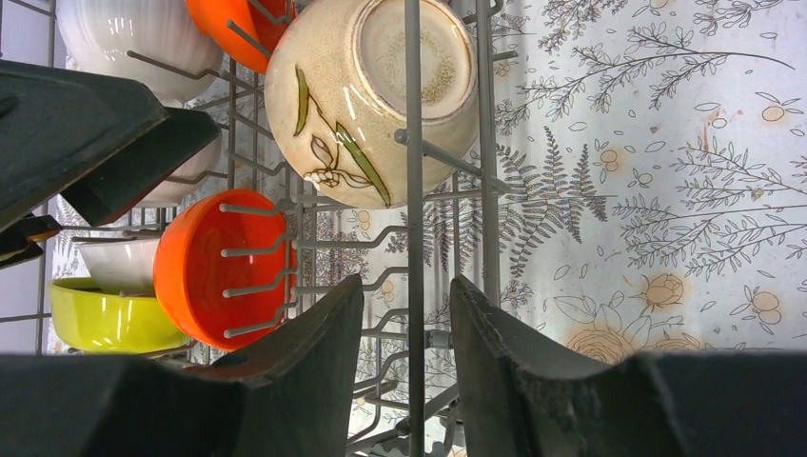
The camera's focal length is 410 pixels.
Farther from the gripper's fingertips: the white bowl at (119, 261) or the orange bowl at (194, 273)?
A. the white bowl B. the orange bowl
A
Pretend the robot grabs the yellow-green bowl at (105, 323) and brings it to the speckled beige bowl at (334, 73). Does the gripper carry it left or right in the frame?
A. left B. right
B
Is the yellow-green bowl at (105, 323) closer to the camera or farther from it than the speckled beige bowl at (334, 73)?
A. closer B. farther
B
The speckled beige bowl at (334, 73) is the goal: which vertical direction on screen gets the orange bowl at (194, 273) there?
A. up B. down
A
